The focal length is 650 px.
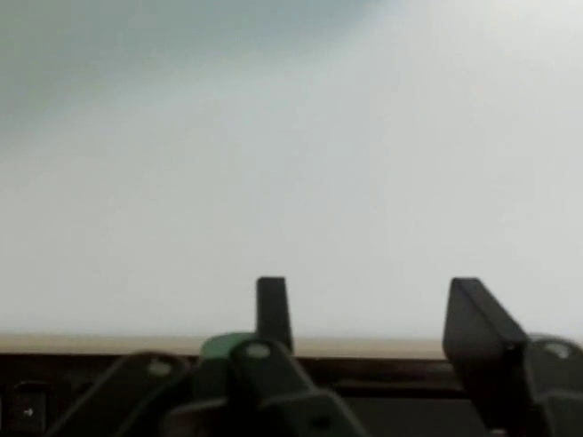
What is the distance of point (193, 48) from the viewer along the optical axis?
0.962ft

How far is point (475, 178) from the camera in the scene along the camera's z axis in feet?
0.98

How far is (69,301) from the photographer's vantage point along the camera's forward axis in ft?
0.95

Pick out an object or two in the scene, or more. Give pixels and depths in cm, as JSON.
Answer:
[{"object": "long blank key", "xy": [420, 420], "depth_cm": 28.2}]

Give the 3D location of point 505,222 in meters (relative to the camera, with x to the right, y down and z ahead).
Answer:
(0.095, 0.002, 0.301)

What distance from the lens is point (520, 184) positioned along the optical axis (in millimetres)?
301

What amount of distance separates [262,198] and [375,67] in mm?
77

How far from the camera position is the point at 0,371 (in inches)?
10.89

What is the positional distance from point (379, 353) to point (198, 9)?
17.5 centimetres

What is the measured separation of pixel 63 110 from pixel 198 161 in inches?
2.55

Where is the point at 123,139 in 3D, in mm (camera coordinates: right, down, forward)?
(-76, -35, 292)

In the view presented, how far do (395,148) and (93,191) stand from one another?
13.7 centimetres

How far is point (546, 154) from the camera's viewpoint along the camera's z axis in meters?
0.30

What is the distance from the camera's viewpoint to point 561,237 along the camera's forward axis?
0.991ft

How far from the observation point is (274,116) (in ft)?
0.97
